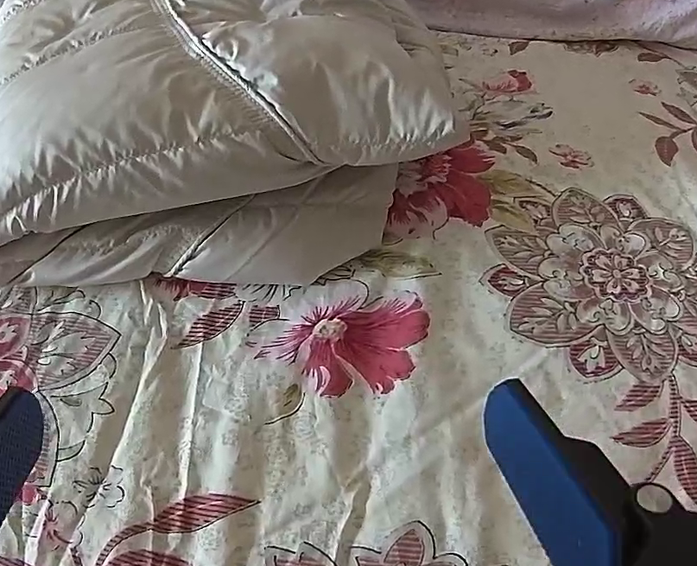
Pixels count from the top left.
**Question:** Tell me the distance from the viewpoint to point (x=22, y=159).
**Answer:** Maybe 8.1 inches.

**Question:** Length of the straight line joining point (x=696, y=247) and point (x=216, y=416)?
**Answer:** They're about 11.5 inches apart.

**Question:** I need to know: is point (x=216, y=416) over 6.4 inches from the camera? Write 1 for yes and 0 for no.
**Answer:** 1

**Question:** What's the camera's distance to point (x=389, y=417)?
**Answer:** I'd say 9.1 inches.

**Question:** What depth would a depth sensor at the camera report for point (x=18, y=129)?
**Answer:** It's about 8.3 inches away.

